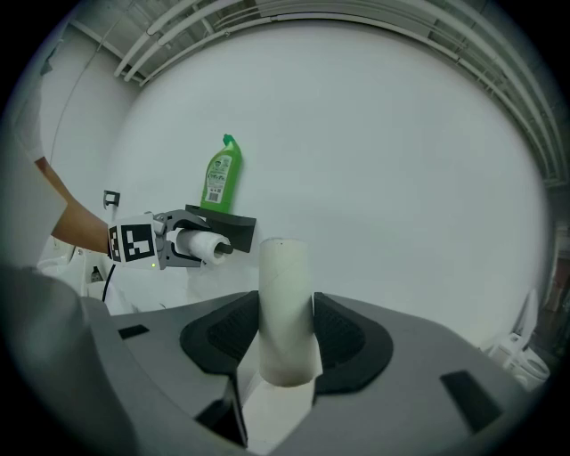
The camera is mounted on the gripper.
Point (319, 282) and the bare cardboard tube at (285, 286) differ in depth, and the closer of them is the bare cardboard tube at (285, 286).
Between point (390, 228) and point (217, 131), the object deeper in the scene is point (217, 131).
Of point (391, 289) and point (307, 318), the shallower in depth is point (307, 318).
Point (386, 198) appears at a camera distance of 296 mm.
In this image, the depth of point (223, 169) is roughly 328 mm.
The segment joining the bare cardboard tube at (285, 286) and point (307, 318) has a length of 34 mm.
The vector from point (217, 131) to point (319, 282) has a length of 585 mm.
